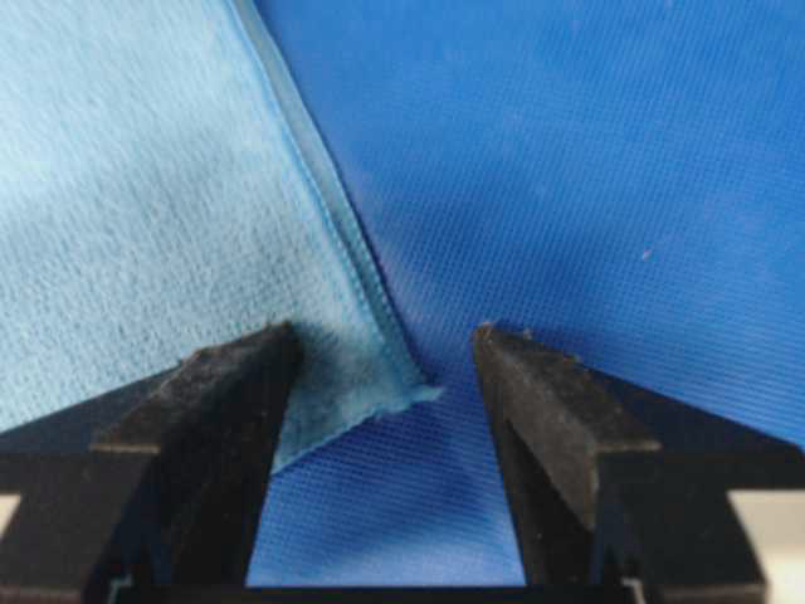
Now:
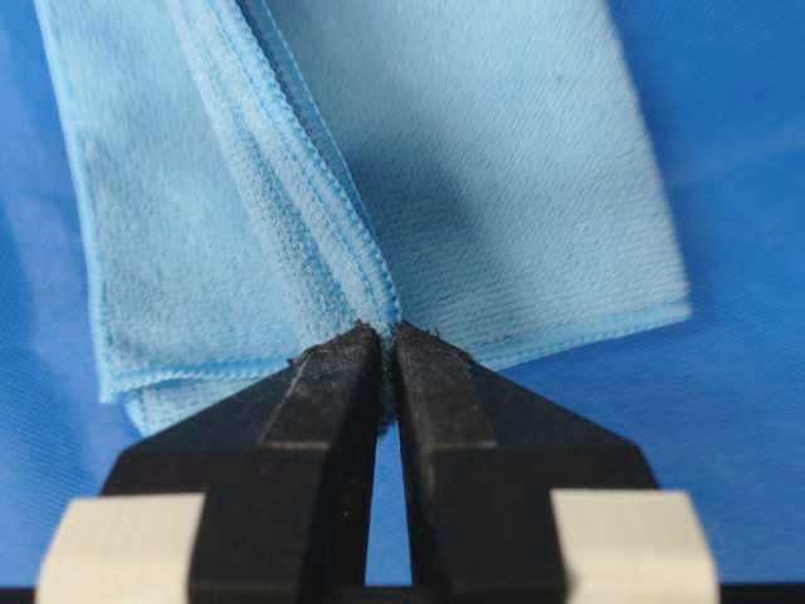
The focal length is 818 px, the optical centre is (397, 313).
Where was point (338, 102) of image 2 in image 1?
out of view
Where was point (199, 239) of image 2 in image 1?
out of view
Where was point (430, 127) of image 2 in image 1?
out of view
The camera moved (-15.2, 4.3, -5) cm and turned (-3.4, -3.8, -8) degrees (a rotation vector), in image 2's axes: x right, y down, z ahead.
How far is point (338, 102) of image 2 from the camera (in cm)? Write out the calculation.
In image 1: out of view, so can't triangulate
Estimated depth ≈ 19.2 cm
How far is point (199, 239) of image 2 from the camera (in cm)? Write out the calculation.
In image 1: out of view, so can't triangulate
Estimated depth ≈ 18.6 cm
